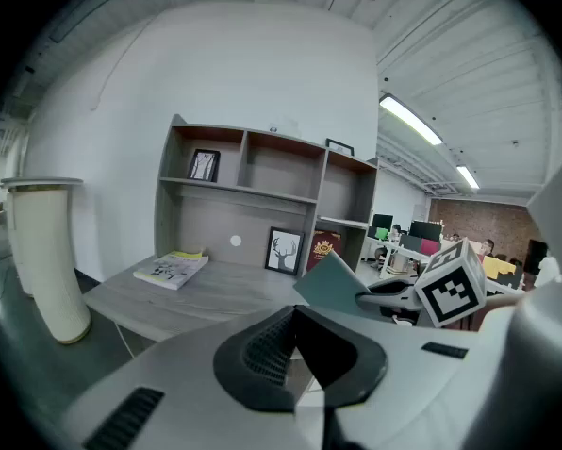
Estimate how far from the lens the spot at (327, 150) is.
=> 49.6cm
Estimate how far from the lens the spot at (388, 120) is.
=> 171.0cm
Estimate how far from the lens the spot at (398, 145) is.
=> 216.0cm
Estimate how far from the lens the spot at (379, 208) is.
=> 336.1cm
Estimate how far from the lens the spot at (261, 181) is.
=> 61.5cm
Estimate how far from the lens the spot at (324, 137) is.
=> 61.2cm
